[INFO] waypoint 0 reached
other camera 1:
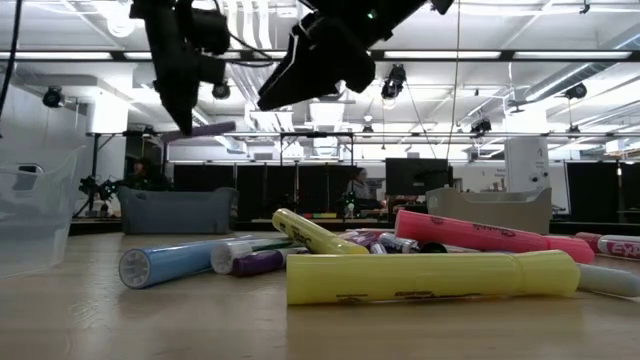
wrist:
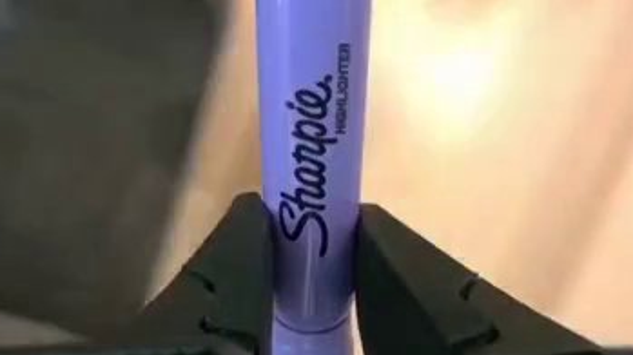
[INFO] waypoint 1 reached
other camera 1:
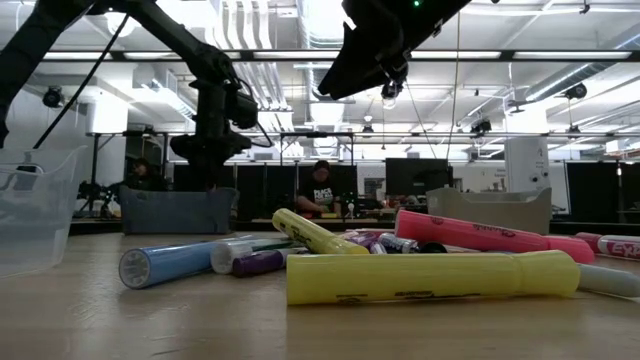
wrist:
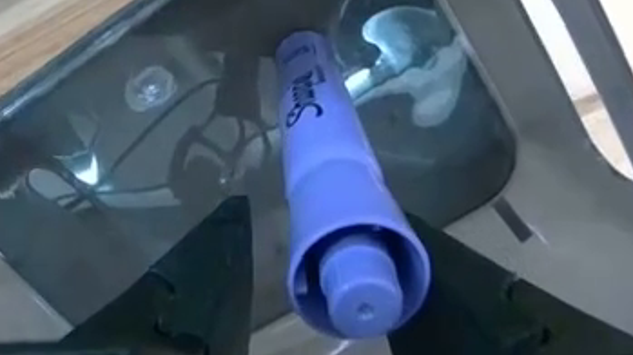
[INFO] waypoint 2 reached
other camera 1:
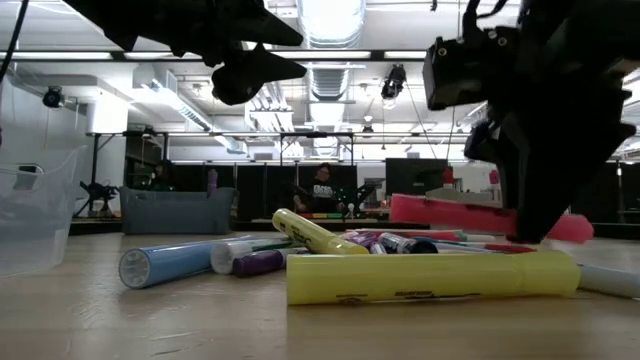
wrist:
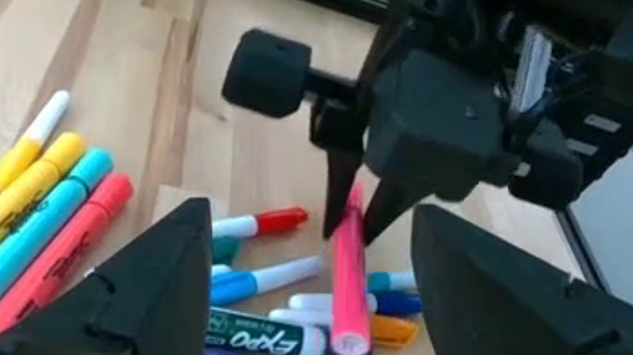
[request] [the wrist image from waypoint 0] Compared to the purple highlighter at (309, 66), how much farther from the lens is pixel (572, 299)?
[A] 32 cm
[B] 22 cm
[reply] B
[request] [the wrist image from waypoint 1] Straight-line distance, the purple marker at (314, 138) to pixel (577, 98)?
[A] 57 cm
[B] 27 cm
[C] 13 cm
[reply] C
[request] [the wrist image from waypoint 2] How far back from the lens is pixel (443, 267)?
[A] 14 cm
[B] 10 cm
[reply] B
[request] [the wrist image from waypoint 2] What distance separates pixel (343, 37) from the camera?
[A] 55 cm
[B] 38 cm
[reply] A
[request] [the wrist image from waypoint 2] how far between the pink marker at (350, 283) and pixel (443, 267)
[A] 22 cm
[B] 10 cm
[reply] A
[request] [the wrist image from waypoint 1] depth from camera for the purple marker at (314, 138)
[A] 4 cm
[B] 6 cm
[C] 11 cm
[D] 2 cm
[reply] C
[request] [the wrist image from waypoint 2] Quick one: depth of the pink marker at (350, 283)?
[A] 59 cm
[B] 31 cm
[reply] B
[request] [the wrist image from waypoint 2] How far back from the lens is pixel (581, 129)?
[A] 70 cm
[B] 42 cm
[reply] A
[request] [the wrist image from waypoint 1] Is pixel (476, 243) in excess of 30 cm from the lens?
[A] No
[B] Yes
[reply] A
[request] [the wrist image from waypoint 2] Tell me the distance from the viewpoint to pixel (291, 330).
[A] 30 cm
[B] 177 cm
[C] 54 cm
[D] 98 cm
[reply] A
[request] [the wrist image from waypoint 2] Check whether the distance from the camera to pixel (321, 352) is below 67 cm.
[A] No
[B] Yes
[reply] B
